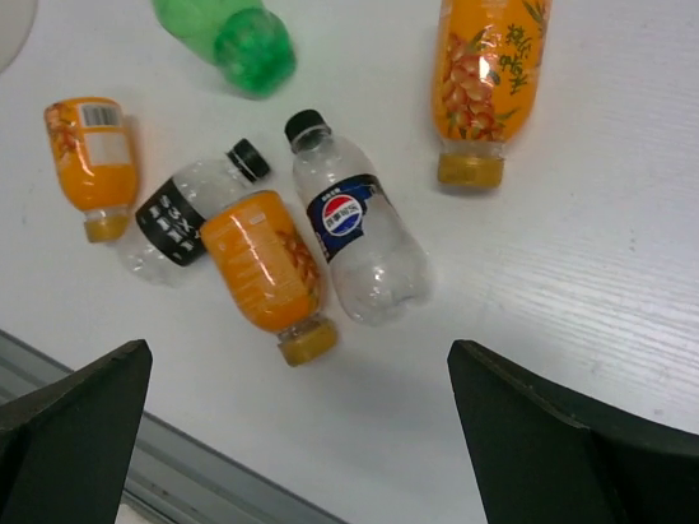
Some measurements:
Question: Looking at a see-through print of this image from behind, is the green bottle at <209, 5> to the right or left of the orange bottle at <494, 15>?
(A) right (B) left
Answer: A

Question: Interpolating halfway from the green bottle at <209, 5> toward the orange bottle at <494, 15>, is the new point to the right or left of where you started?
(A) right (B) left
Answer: A

